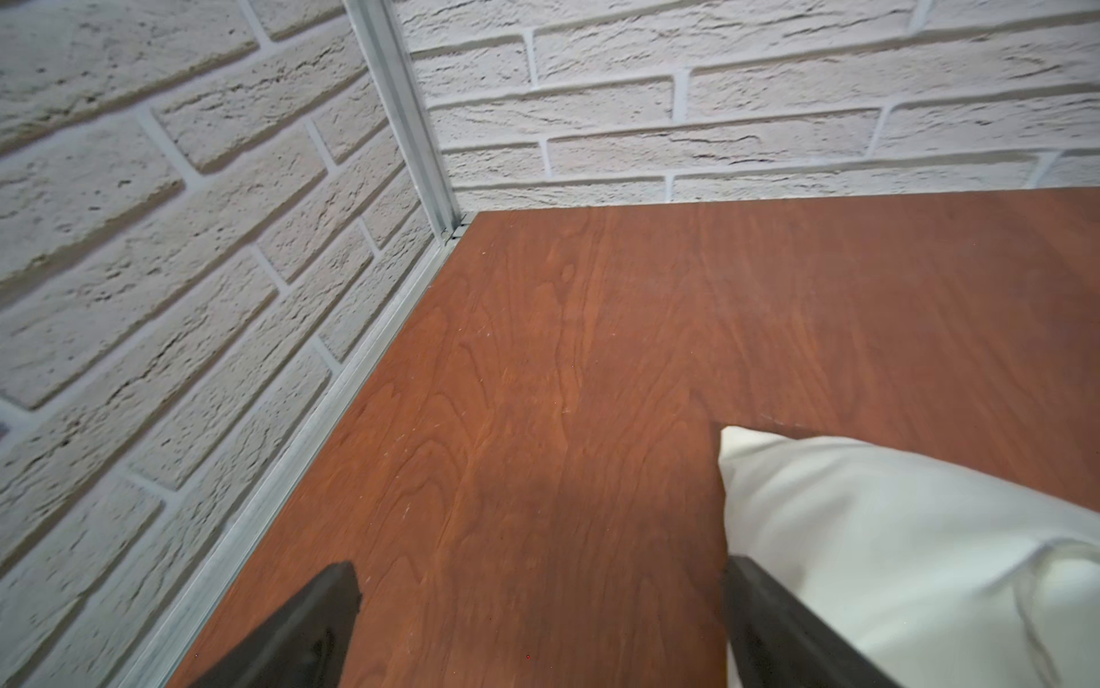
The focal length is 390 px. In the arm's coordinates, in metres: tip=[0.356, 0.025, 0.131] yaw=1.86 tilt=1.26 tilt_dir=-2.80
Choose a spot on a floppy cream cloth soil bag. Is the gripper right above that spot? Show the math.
Floppy cream cloth soil bag: pixel (945, 565)
Where the gripper would land: (587, 666)
Gap right in the image ≈ 0.126 m
Gap up in the image ≈ 0.012 m
Image right, in the arm's axes = (cos(yaw), sin(yaw)) = (cos(1.86), sin(1.86)) = (-0.285, 0.958)
Image up, in the arm's axes = (-sin(yaw), cos(yaw)) = (-0.958, -0.285)
Move = gap right × image right + gap up × image up = 0.126 × (-0.285, 0.958) + 0.012 × (-0.958, -0.285) = (-0.047, 0.117) m
Target = tip + move = (0.356, 0.025) + (-0.047, 0.117) = (0.309, 0.142) m
Distance to move = √((-0.047)² + 0.117²) = 0.126 m
Lined up (within 0.02 m)? 0.126 ≥ 0.02, so no
